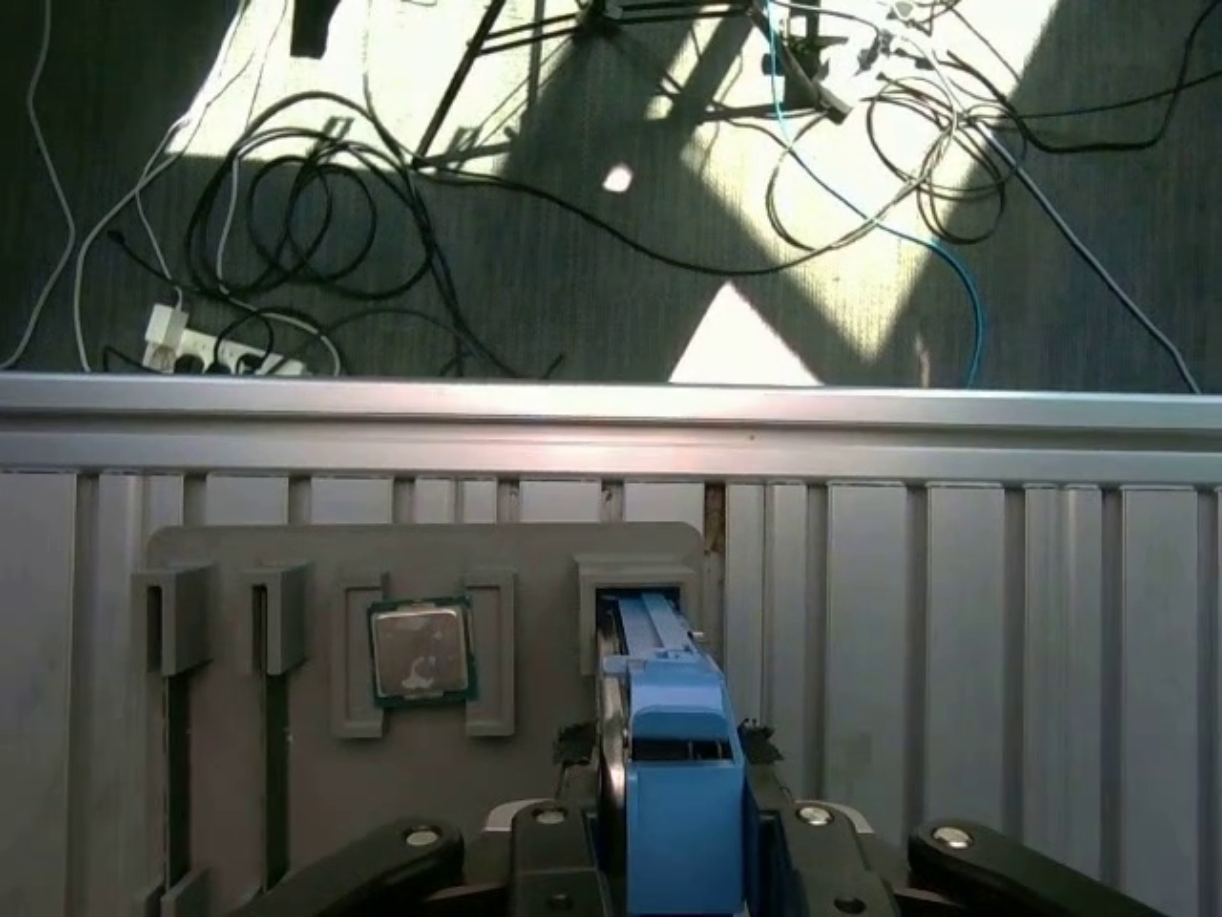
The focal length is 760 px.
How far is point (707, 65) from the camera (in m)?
1.132
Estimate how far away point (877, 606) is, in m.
0.294
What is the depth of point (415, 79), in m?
1.126
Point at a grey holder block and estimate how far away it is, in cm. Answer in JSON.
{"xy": [489, 587], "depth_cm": 27.3}
